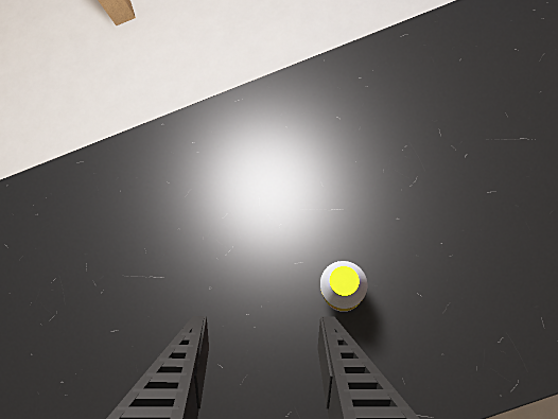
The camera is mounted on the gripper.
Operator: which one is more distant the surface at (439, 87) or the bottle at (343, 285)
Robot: the surface at (439, 87)
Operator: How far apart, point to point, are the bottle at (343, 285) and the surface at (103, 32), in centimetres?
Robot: 158.4 centimetres
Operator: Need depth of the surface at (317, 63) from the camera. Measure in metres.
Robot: 0.644 metres
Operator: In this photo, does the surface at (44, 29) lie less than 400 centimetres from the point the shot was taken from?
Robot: yep
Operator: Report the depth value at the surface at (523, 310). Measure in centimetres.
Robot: 51.5 centimetres
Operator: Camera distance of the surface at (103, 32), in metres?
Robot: 1.611 metres
